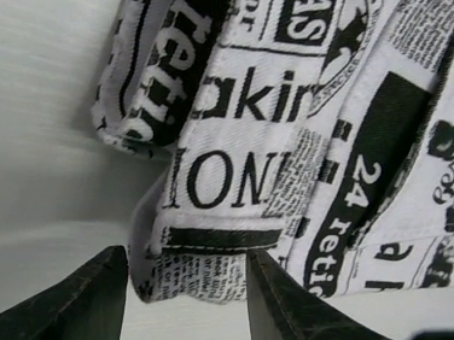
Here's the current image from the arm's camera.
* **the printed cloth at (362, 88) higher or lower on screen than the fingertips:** higher
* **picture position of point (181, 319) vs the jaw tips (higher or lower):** lower
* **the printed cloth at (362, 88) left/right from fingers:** 5.9 cm right
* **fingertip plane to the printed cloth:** 5.0 cm
